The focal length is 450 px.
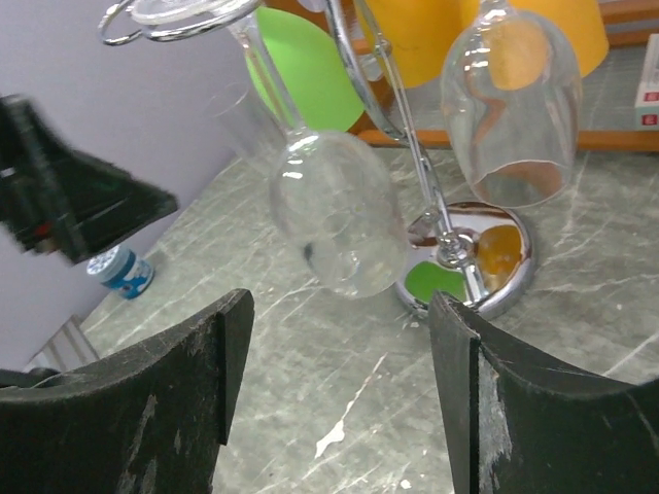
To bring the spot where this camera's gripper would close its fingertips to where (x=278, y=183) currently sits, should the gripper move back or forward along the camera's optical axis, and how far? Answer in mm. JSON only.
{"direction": "forward", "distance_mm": 83}

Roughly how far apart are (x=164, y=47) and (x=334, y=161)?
2.041 ft

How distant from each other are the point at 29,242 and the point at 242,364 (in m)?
0.21

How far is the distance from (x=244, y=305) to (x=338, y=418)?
1.018 feet

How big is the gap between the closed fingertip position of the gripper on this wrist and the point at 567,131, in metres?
0.15

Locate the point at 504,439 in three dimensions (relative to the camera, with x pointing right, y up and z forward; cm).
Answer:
(2.9, -3.2, 7.2)

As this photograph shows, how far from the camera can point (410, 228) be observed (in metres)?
0.48

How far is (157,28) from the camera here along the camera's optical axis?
17.5 cm

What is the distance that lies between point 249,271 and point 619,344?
433mm

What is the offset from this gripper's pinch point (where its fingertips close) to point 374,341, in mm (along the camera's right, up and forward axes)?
(41, -76, 297)

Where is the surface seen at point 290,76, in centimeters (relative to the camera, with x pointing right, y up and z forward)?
(-3.0, 13.2, 34.8)

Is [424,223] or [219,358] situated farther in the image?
[424,223]

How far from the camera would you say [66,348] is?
0.70m

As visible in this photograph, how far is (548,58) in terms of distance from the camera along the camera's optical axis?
197mm

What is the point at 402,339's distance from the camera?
0.43 metres

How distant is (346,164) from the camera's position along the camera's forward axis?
0.751ft

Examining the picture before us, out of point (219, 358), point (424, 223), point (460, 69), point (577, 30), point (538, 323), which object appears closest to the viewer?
point (219, 358)

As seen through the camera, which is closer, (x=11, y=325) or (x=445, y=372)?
(x=445, y=372)

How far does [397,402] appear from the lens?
1.299ft

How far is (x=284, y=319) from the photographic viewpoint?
0.52 m

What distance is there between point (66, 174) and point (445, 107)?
228 millimetres

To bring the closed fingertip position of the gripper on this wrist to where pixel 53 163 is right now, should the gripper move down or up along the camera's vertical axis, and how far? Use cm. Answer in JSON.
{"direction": "up", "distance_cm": 6.7}

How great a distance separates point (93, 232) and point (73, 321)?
0.53 metres

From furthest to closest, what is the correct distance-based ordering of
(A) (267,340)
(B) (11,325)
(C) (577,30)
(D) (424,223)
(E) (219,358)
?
1. (B) (11,325)
2. (A) (267,340)
3. (D) (424,223)
4. (C) (577,30)
5. (E) (219,358)

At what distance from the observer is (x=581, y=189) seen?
43.1 centimetres

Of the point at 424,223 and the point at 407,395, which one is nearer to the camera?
the point at 407,395

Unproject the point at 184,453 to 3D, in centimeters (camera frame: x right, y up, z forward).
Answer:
(-3.0, -4.3, 9.4)
